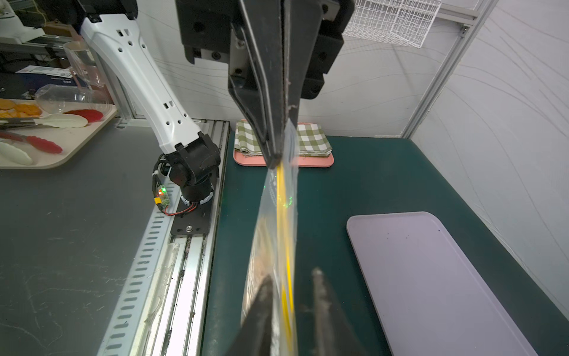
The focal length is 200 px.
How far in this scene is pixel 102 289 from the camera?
0.324 metres

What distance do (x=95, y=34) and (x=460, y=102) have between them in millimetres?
911

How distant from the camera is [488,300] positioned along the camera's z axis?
0.423 metres

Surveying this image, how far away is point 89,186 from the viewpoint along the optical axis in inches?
17.47

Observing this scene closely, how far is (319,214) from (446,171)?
1.699 ft

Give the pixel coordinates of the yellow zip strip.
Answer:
(281,197)

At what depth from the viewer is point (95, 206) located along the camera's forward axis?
41.5 cm

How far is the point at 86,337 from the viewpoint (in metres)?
0.284

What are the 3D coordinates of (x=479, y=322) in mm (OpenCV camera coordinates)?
(364, 271, 388)

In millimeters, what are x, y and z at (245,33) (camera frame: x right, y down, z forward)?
(-23, -64, 99)

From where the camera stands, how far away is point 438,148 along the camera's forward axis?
72.9cm

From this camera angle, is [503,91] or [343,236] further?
[503,91]

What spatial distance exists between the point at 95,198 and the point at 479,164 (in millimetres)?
1002

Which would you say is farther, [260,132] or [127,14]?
[127,14]

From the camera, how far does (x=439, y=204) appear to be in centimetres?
61.1

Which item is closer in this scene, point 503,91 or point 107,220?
point 107,220

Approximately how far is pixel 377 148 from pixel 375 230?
365mm

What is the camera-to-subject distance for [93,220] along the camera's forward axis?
1.294 feet
